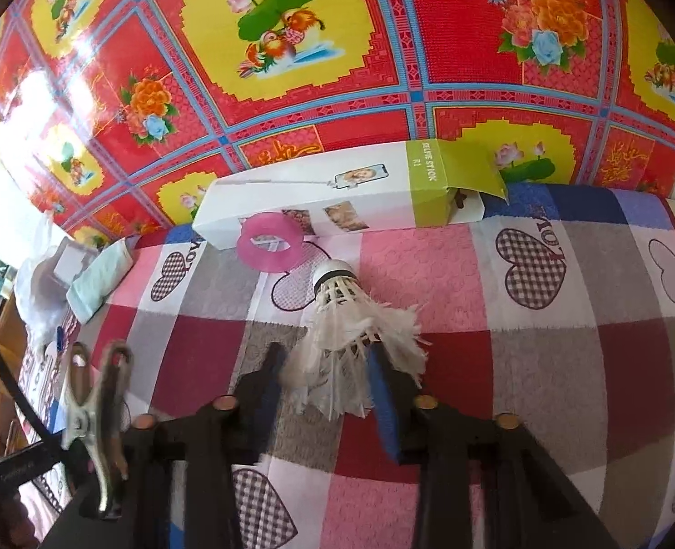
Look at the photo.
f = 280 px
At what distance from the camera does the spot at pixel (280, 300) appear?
About 178 millimetres.
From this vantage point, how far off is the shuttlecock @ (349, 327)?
About 122 millimetres.
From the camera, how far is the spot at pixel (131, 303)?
About 235 millimetres.
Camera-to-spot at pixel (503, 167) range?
About 174 millimetres.
